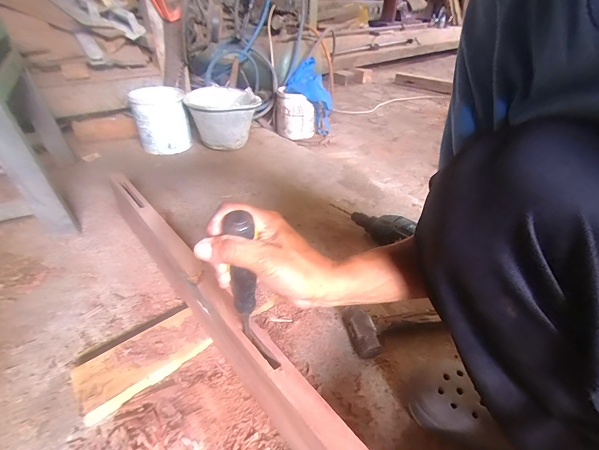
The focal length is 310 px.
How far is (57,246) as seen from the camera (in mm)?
704

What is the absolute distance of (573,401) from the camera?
0.224 metres

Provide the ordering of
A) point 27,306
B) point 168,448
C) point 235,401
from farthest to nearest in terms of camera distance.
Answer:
point 27,306 > point 235,401 > point 168,448

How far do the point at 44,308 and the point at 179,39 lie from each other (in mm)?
990

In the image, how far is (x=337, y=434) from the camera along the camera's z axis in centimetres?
29.6

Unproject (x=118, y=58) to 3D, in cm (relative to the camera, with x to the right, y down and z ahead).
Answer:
(-66.0, -60.5, 112.4)

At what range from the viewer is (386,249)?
0.318 meters

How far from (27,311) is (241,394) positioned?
43.7 cm

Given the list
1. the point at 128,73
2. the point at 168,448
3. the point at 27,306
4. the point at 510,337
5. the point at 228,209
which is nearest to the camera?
the point at 510,337

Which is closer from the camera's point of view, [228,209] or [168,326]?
[228,209]

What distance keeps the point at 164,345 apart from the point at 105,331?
132mm

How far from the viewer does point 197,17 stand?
1.076 m

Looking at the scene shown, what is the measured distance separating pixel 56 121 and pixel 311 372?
1.165 m

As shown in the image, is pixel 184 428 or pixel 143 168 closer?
pixel 184 428

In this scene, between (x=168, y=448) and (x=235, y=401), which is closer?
(x=168, y=448)

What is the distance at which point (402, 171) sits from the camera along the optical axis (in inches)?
46.36

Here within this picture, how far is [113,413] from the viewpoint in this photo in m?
0.429

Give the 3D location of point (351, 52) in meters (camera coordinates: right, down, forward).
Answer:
(0.410, -1.373, 2.450)

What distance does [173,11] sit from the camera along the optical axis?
105.9cm

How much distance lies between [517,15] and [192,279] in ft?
1.485

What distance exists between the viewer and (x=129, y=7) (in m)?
1.232

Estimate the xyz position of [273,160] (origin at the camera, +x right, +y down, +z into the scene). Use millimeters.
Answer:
(-95, -233, 1109)

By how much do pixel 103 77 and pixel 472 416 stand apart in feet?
4.550
